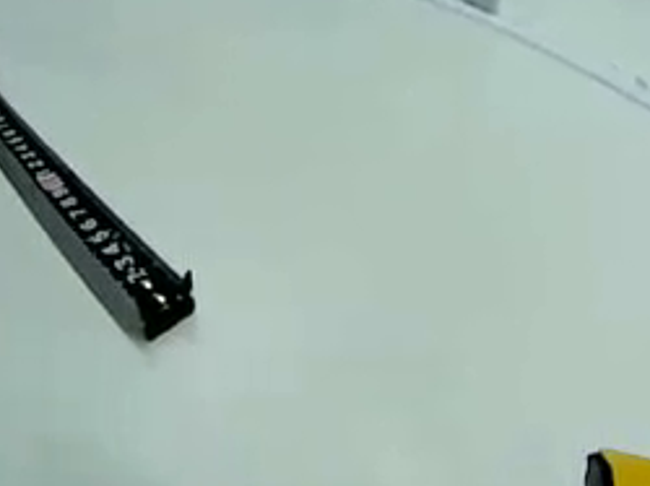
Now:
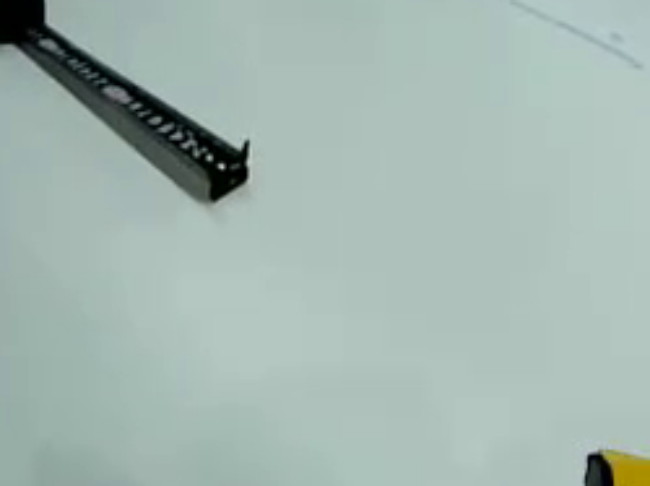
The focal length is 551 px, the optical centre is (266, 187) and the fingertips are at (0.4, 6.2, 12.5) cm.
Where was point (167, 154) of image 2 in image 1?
[99, 272]
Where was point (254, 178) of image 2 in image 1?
[202, 301]
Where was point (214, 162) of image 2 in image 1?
[151, 292]
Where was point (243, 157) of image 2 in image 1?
[186, 286]
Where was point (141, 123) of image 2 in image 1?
[72, 227]
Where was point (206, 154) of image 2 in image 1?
[143, 279]
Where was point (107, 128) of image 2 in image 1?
[38, 225]
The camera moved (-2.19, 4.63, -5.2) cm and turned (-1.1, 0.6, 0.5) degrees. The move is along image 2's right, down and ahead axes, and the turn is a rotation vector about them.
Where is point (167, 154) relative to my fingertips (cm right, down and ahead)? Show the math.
Match in image 1: (99, 272)
Lens distortion: small
With the camera's turn undone = (99, 272) rotated by (1.1, -0.6, -0.5) degrees = (94, 263)
Disparity in y = 263 - 154 = 109 px
Pixels from centre = 263 - 187 = 76 px
Depth = (focal length * move down - pixels from centre * move ahead) / disparity = (551 * 4.63 - 76 * (-5.2)) / 109 = (2551.13 - (-395.2)) / 109 = 2946.33 / 109 = 27.0 cm
Right of the camera = (x - centre x) * depth / focal length = (167 - 266) * 27.0 / 551 = -4.9 cm
Down from the camera = (y - centre y) * depth / focal length = (154 - 187) * 27.0 / 551 = -1.6 cm
Offset = (right, down, depth) - fingertips = (-4.9, -1.6, 27.0) - (0.4, 6.2, 12.5) = (-5.3, -7.8, 14.5) cm
Between the fingers? no
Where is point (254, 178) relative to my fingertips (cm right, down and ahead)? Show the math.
Match in image 1: (202, 301)
Lens distortion: small
With the camera's turn undone = (202, 301) rotated by (1.1, -0.6, -0.5) degrees = (197, 291)
Disparity in y = 291 - 178 = 113 px
Pixels from centre = 291 - 187 = 104 px
Depth = (focal length * move down - pixels from centre * move ahead) / disparity = (551 * 4.63 - 104 * (-5.2)) / 113 = (2551.13 - (-540.8)) / 113 = 3091.93 / 113 = 27.4 cm
Right of the camera = (x - centre x) * depth / focal length = (254 - 266) * 27.4 / 551 = -0.6 cm
Down from the camera = (y - centre y) * depth / focal length = (178 - 187) * 27.4 / 551 = -0.4 cm
Offset = (right, down, depth) - fingertips = (-0.6, -0.4, 27.4) - (0.4, 6.2, 12.5) = (-1.0, -6.6, 14.9) cm
Between the fingers? no
